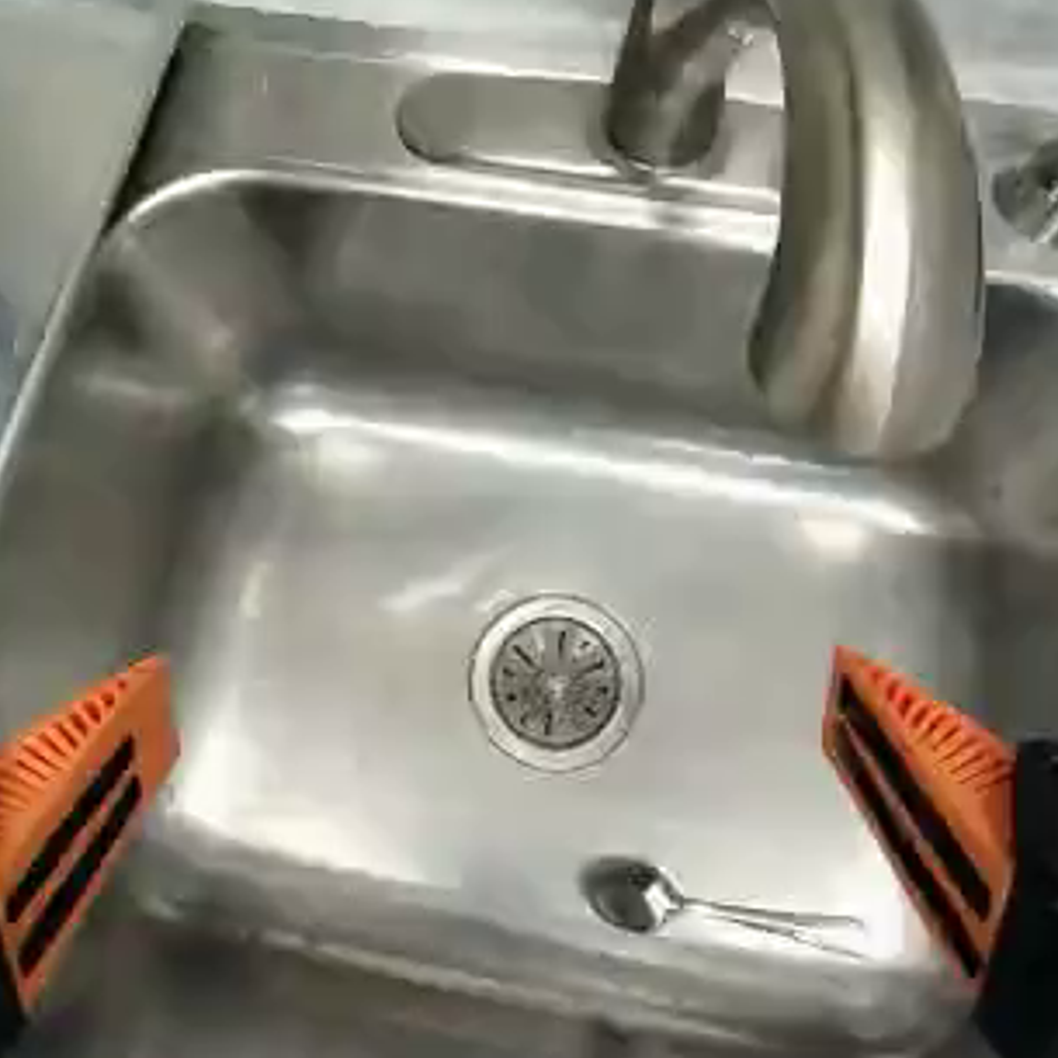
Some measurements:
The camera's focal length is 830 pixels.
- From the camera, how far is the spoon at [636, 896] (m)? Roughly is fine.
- Somewhere near 0.50 m.
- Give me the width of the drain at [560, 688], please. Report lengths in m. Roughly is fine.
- Somewhere near 0.11 m.
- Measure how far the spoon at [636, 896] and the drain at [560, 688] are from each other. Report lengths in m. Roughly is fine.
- About 0.13 m apart.
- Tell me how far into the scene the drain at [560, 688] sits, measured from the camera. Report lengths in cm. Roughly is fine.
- Close to 55 cm.
